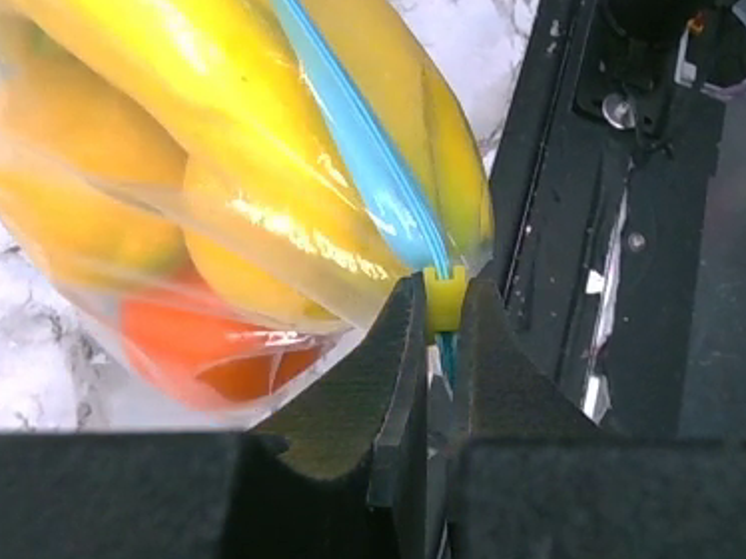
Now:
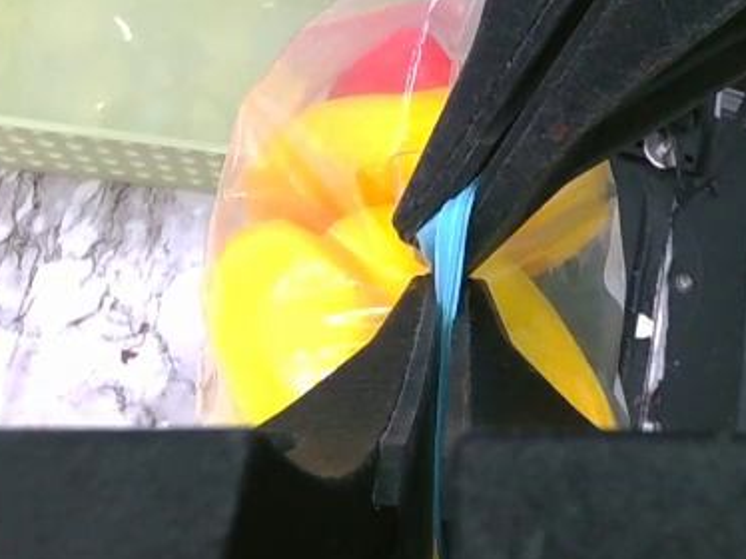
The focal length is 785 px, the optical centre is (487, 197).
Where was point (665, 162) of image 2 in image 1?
[623, 123]
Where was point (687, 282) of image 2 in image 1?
[639, 241]
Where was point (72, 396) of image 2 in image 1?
[6, 322]
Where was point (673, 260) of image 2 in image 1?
[626, 219]
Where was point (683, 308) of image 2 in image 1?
[634, 266]
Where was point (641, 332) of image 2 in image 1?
[591, 287]
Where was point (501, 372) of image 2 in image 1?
on the gripper
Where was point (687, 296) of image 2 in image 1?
[639, 254]
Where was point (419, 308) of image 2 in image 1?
on the gripper
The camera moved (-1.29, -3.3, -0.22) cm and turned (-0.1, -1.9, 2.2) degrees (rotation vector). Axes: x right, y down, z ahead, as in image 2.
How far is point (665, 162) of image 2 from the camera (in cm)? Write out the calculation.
Same point in image 1: (623, 123)
Lens distortion: small
With the camera's turn undone = (623, 123) rotated by (0.1, 1.9, -2.2) degrees = (647, 115)
Parallax in y = 115 − 162 = -47 px
Pixels from centre = 115 − 197 = -82 px
Depth = (focal length × move down − pixels from centre × move ahead) / parallax = (785 × (-3.3) − (-82) × (-0.22)) / (-47) = (-2590.5 − 18.04) / (-47) = -2608.54 / (-47) = 55.5 cm
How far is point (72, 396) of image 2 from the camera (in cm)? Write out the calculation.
Same point in image 1: (6, 322)
Lens distortion: small
With the camera's turn undone = (6, 322) rotated by (0.1, 1.9, -2.2) degrees = (46, 336)
Parallax in y = 336 − 396 = -60 px
Pixels from centre = 336 − 197 = 139 px
Depth = (focal length × move down − pixels from centre × move ahead) / parallax = (785 × (-3.3) − 139 × (-0.22)) / (-60) = (-2590.5 − (-30.58)) / (-60) = -2559.92 / (-60) = 42.7 cm
